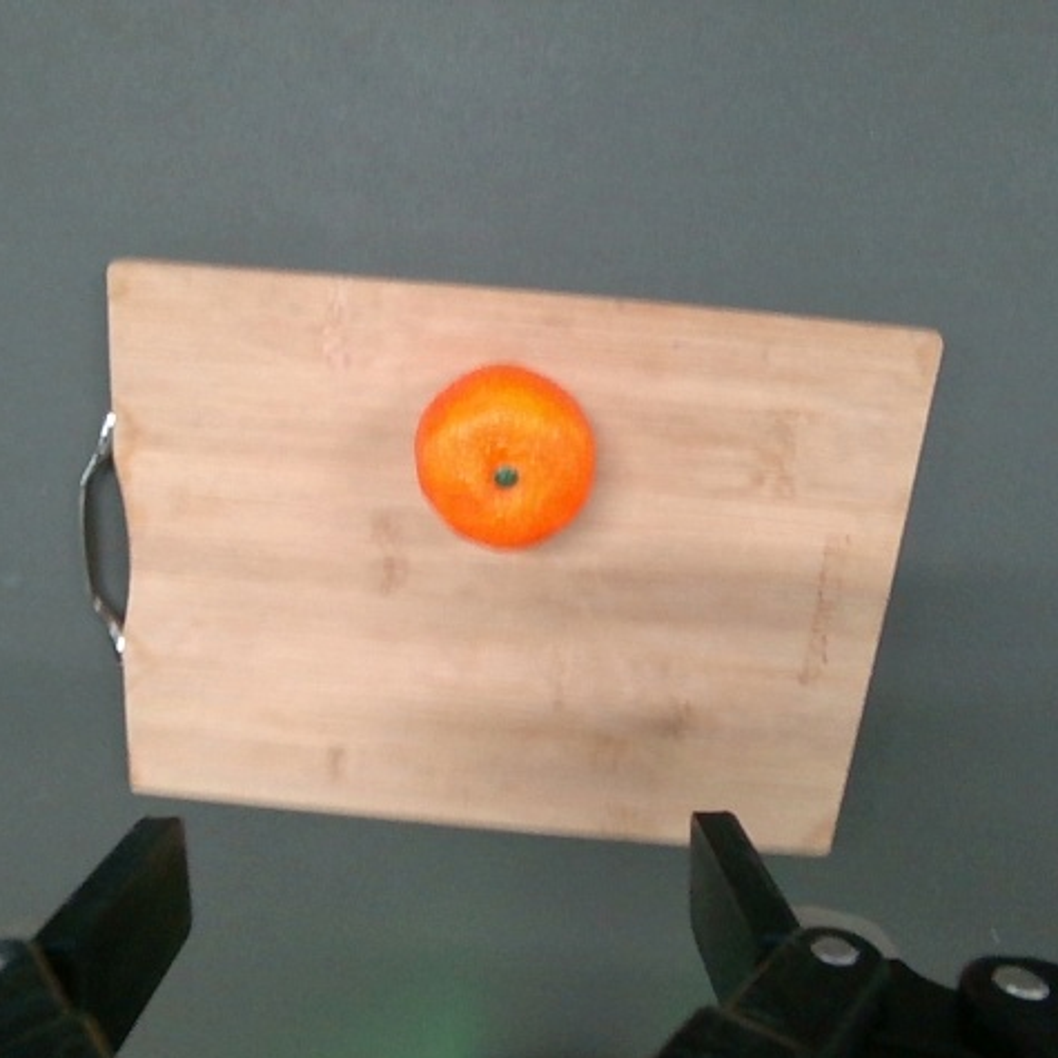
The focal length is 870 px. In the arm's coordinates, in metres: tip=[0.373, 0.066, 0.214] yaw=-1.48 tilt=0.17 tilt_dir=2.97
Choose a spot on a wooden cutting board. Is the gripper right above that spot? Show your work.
Wooden cutting board: at (655, 667)
Going straight down, the gripper lands at: (493, 567)
Gap right in the picture ≈ 0.070 m
Gap up in the picture ≈ -0.047 m
Picture right, in the arm's axes = (cos(yaw), sin(yaw)) = (cos(-1.48), sin(-1.48)) = (0.091, -0.996)
Picture up, in the arm's axes = (-sin(yaw), cos(yaw)) = (0.996, 0.091)
Move = gap right × picture right + gap up × picture up = 0.070 × (0.091, -0.996) + (-0.047) × (0.996, 0.091) = (-0.040, -0.074) m
Goal = tip + move = (0.373, 0.066) + (-0.040, -0.074) = (0.333, -0.008) m
Length of the move = √((-0.040)² + (-0.074)²) = 0.084 m
Lined up (within 0.02 m)? 0.084 ≥ 0.02, so no
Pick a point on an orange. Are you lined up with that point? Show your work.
Orange: at (502, 435)
Going straight down, the gripper lands at: (493, 567)
Gap right in the picture ≈ 0.007 m
Gap up in the picture ≈ 0.064 m
Picture right, in the arm's axes = (cos(yaw), sin(yaw)) = (cos(-1.48), sin(-1.48)) = (0.091, -0.996)
Picture up, in the arm's axes = (-sin(yaw), cos(yaw)) = (0.996, 0.091)
Move = gap right × picture right + gap up × picture up = 0.007 × (0.091, -0.996) + 0.064 × (0.996, 0.091) = (0.064, -0.001) m
Goal = tip + move = (0.373, 0.066) + (0.064, -0.001) = (0.437, 0.065) m
Length of the move = √(0.064² + (-0.001)²) = 0.064 m
Lined up (within 0.02 m)? 0.064 ≥ 0.02, so no
